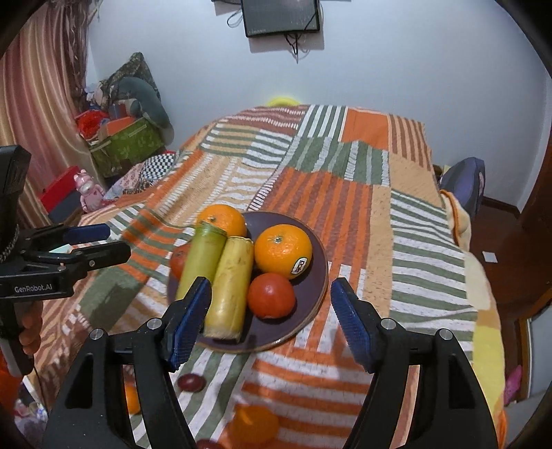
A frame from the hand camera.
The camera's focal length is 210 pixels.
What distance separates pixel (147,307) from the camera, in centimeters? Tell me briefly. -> Pixel (147,307) has a depth from the camera of 23 centimeters.
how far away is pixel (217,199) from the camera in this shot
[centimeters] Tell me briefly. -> The z-distance from the camera to pixel (217,199) is 36 centimeters.
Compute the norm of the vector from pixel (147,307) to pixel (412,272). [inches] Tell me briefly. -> distance from pixel (147,307) to pixel (412,272) is roughly 13 inches
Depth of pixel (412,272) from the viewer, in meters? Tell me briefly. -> The distance from the camera to pixel (412,272) is 0.21 meters.
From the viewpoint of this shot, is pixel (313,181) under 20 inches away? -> Yes.
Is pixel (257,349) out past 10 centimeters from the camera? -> Yes.
